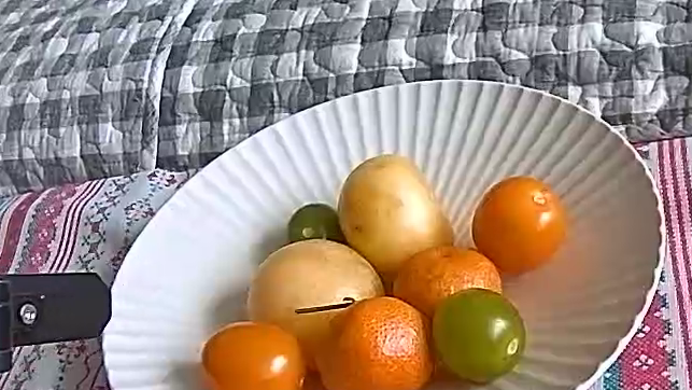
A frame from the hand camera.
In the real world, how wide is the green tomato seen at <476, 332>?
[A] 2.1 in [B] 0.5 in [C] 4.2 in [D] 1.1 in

[D]

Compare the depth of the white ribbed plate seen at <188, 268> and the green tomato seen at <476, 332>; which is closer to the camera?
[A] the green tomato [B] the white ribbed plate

[A]

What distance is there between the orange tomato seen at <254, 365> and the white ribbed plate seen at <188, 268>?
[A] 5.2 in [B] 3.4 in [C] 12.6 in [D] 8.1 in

[B]

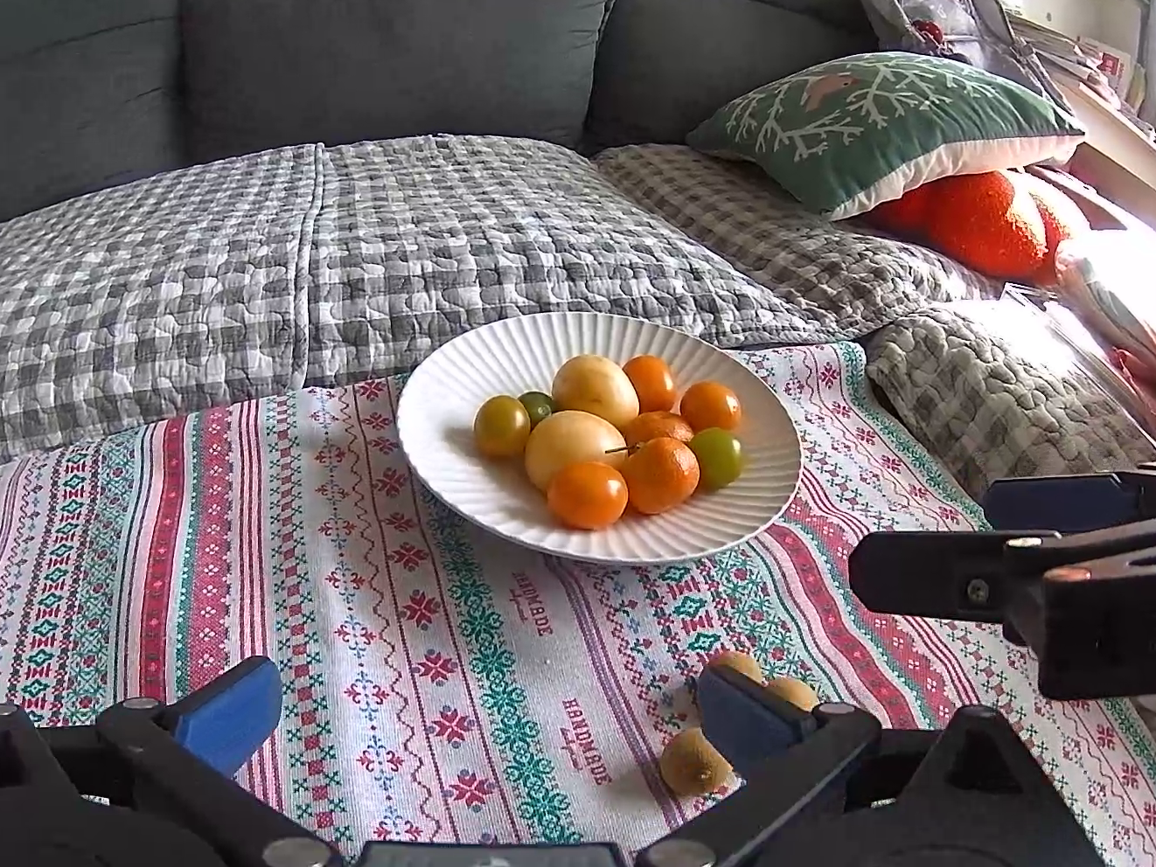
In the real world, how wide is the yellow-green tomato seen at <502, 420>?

1.1 in

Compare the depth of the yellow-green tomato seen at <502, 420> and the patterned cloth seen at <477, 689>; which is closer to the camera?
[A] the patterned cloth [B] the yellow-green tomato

[A]

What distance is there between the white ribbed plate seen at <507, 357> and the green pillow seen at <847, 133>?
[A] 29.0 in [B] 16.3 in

[B]

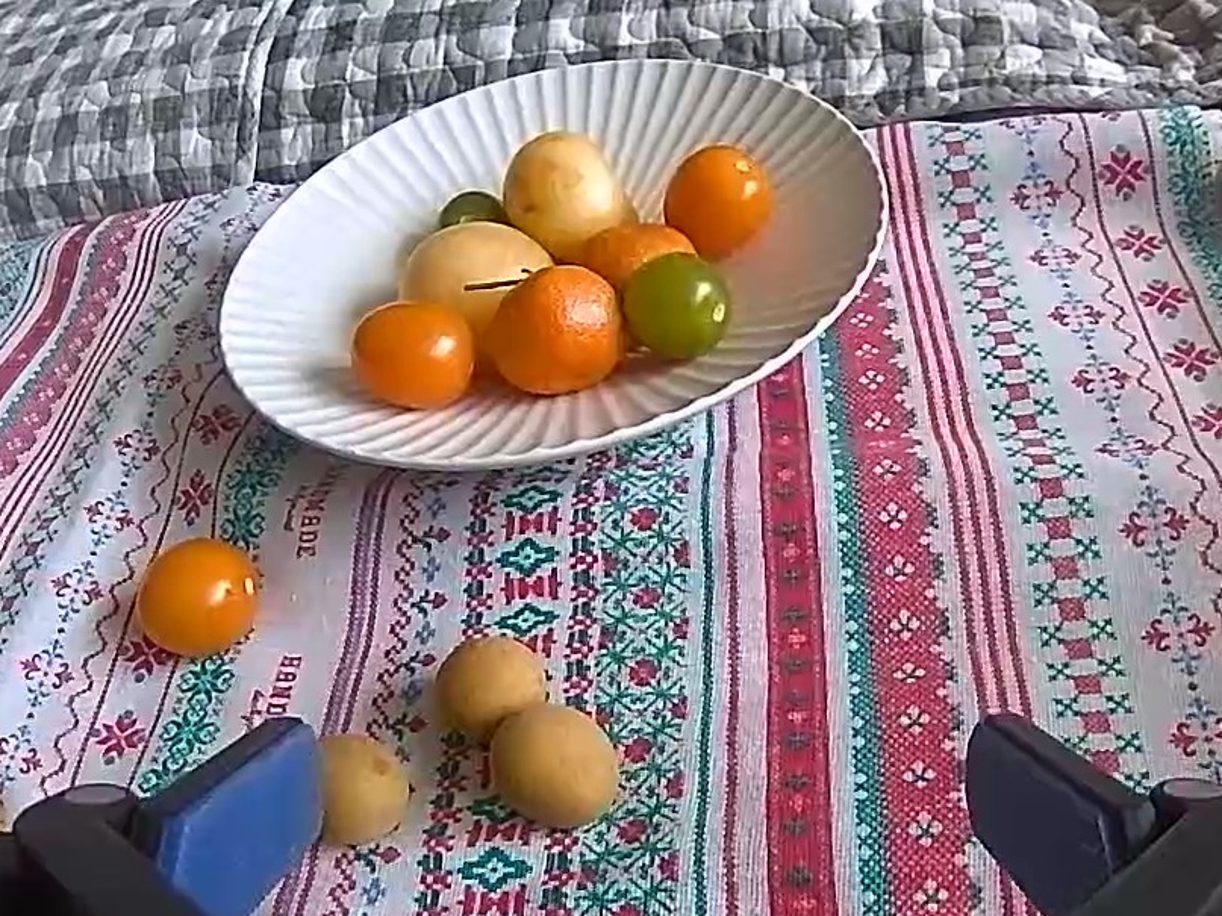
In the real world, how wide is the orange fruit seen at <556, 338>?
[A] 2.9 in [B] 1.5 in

[B]

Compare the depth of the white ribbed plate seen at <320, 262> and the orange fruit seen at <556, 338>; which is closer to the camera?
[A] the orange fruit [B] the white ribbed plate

[A]

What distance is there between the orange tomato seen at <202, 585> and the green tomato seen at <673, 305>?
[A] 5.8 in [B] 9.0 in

[A]

